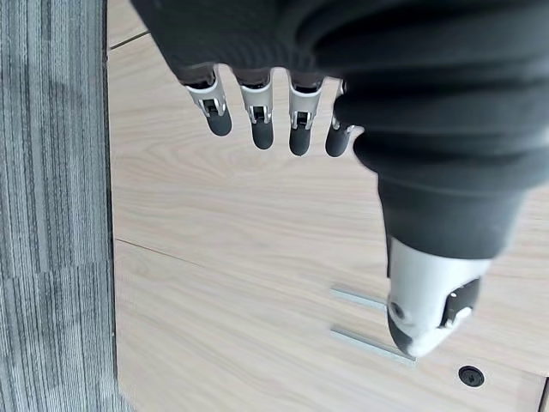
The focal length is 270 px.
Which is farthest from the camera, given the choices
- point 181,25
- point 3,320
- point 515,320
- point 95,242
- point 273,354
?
point 95,242

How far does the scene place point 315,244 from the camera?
36.8cm

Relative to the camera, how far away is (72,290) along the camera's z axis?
2.076 ft

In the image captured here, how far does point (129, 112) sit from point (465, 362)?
0.703 metres

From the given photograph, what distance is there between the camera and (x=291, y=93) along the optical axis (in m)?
0.136

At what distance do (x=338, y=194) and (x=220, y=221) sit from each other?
0.219 meters

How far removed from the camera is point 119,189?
0.634 m

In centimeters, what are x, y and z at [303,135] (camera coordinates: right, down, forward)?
(1.4, -5.3, 16.6)

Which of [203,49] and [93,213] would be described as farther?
[93,213]

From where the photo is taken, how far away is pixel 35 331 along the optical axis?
0.579 metres

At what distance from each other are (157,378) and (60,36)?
787mm

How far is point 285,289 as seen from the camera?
40.9 cm

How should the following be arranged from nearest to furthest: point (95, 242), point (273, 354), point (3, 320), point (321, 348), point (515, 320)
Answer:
point (515, 320)
point (321, 348)
point (273, 354)
point (3, 320)
point (95, 242)

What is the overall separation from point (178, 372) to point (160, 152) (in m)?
0.476

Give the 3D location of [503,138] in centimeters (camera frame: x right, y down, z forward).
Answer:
(4.2, -1.6, 5.1)

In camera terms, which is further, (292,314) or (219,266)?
(219,266)

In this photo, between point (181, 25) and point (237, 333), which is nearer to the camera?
point (181, 25)

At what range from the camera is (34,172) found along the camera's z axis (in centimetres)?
54.8

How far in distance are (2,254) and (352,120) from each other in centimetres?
72.6

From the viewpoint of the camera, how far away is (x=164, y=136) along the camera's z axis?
1.705 feet

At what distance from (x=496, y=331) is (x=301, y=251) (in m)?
0.229

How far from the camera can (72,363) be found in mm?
650

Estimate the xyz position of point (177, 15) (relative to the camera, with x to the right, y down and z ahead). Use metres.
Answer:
(-0.025, -0.050, 0.066)
